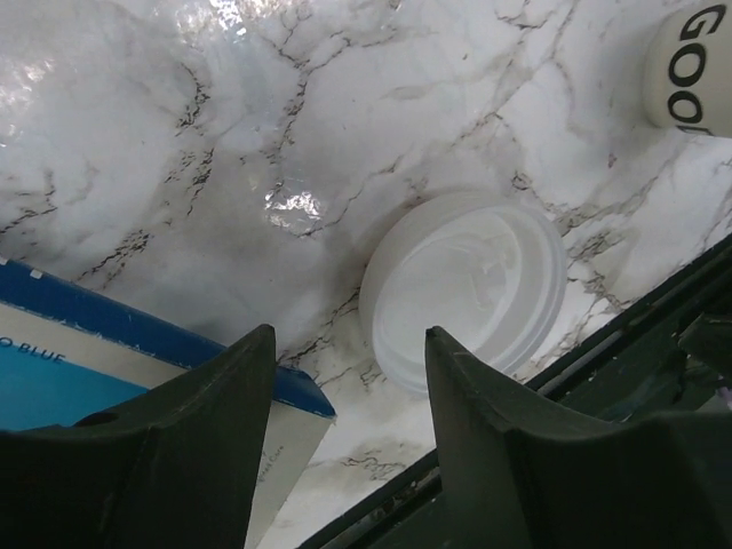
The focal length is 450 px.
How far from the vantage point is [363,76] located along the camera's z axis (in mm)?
168

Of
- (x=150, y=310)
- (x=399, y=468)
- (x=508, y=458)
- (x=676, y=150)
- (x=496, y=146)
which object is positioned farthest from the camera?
(x=676, y=150)

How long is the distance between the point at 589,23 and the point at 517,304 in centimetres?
14.3

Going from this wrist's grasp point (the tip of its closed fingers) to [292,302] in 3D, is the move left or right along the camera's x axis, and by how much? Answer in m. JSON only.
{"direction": "left", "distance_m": 0.025}

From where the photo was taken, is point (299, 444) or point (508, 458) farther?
point (299, 444)

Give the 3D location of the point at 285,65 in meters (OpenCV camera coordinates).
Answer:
(-0.029, -0.074, 0.154)

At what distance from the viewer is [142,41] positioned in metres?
0.133

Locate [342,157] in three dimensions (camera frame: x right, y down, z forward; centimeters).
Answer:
(-1.0, -4.8, 17.4)

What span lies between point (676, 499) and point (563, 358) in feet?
0.904

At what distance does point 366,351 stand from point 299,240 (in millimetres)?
64

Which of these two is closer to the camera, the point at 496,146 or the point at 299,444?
the point at 299,444

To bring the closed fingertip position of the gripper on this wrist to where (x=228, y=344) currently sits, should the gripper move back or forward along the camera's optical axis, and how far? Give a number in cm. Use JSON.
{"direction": "forward", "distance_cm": 2.6}

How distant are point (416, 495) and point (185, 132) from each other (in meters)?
0.232

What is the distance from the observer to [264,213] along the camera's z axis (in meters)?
0.166

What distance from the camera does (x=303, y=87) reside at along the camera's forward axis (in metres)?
0.159

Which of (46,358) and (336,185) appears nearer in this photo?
(46,358)

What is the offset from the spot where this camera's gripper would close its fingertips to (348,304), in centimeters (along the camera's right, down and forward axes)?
(-0.3, -0.8, 4.6)

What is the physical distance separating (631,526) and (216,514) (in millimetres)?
81

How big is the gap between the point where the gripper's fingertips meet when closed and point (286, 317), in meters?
0.044

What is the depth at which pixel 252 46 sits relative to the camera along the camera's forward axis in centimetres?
14.7

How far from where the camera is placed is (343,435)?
0.711ft

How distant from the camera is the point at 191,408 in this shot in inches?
3.20

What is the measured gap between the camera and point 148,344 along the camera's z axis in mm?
132

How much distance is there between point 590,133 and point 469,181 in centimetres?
8.2

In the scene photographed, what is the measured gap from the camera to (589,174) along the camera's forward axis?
0.799 ft

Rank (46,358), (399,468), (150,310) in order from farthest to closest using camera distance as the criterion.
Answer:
1. (399,468)
2. (150,310)
3. (46,358)

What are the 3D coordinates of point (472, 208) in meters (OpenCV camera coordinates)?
(0.042, -0.029, 0.183)
